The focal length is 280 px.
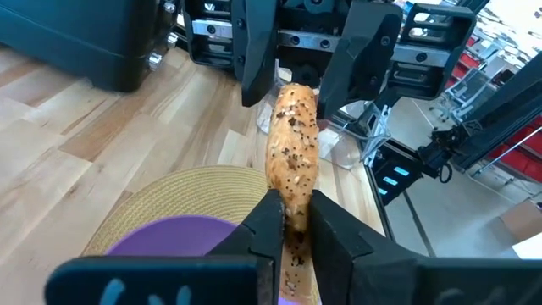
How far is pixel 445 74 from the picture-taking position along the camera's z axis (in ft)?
0.567

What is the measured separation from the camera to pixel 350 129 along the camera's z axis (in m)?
0.677

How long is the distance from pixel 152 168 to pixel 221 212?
0.340 ft

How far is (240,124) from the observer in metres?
0.514

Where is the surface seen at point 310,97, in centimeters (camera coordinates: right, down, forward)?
(1.6, -2.5, 12.0)

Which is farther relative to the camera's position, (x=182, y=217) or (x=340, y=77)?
(x=182, y=217)

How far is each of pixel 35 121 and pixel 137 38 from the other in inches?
6.32

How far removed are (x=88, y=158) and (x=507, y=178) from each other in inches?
195.40

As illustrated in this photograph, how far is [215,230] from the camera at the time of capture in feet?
0.978

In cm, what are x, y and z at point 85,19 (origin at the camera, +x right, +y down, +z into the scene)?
(-23.4, -17.0, 33.9)

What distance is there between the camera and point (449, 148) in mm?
723

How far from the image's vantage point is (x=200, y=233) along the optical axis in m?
0.291

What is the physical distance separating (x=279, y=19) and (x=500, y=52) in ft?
19.276

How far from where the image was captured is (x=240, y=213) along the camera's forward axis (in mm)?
364

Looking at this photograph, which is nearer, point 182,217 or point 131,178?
point 182,217

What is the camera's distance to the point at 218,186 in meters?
0.378

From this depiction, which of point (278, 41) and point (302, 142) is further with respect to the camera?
point (278, 41)

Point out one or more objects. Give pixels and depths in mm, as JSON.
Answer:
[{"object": "bagel", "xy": [291, 145], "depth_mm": 104}]
